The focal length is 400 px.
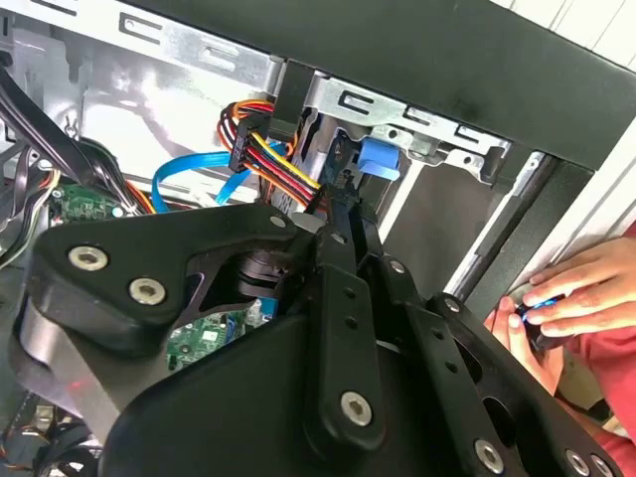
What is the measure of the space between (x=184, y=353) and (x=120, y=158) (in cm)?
20.5

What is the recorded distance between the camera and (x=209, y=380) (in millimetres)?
66

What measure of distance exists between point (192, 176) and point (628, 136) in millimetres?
394

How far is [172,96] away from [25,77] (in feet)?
0.30

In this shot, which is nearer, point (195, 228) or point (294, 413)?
point (294, 413)

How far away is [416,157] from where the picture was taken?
0.536 ft

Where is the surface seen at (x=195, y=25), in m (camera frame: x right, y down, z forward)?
(-0.035, -0.060, 0.112)

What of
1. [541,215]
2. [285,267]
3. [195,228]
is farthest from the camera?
[541,215]

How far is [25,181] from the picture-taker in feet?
0.72

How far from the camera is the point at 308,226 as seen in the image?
0.437ft

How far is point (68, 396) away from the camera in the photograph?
75 millimetres

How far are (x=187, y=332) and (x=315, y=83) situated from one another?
1.049 feet

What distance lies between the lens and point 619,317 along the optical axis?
0.38m

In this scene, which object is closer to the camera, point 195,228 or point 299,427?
point 299,427

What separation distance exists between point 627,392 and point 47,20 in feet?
2.52

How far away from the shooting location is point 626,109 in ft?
0.48

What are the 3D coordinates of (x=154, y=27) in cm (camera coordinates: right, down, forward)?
(-4.7, -6.0, 11.3)

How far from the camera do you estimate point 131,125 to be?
0.29m

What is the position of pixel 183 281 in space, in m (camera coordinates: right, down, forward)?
(-0.026, 0.009, 0.078)

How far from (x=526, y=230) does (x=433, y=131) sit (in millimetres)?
64

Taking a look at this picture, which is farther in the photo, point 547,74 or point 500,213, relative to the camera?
point 500,213

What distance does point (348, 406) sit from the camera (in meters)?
0.07

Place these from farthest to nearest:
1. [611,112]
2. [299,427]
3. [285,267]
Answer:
[611,112] → [285,267] → [299,427]
